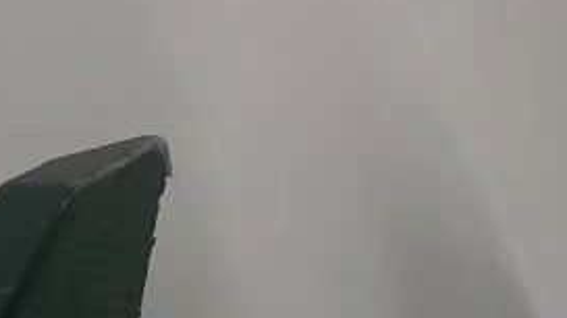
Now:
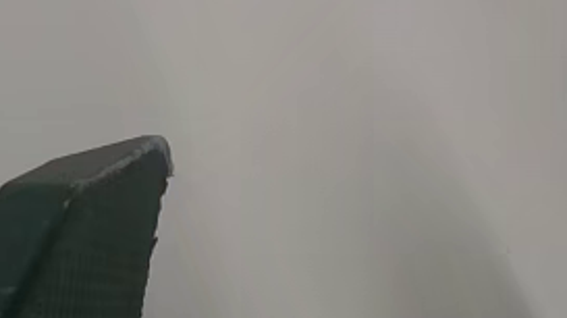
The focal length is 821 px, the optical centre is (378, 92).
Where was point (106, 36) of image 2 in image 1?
[94, 67]
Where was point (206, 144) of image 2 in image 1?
[186, 192]
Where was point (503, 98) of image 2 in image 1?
[502, 163]
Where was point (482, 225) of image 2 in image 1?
[468, 302]
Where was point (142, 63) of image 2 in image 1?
[127, 99]
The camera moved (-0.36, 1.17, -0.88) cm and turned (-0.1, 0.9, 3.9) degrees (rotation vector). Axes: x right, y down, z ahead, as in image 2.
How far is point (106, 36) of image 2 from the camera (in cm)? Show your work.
Same point in image 1: (94, 67)
Lens distortion: small
Corrected for the turn = (94, 67) rotated by (0.1, -0.9, -3.9) degrees = (78, 85)
Shift in y = 85 - 36 = 49 px
Pixels from centre = 85 - 92 = -7 px
Depth = (focal length · move down - pixels from centre · move ahead) / shift = (821 · 1.17 - (-7) · (-0.88)) / 49 = (960.57 - 6.16) / 49 = 954.41 / 49 = 19.5 cm
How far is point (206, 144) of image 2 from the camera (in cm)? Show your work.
Same point in image 1: (186, 192)
Lens distortion: small
Corrected for the turn = (186, 192) rotated by (0.1, -0.9, -3.9) degrees = (180, 204)
Shift in y = 204 - 144 = 60 px
Pixels from centre = 204 - 92 = 112 px
Depth = (focal length · move down - pixels from centre · move ahead) / shift = (821 · 1.17 - 112 · (-0.88)) / 60 = (960.57 - (-98.56)) / 60 = 1059.13 / 60 = 17.7 cm
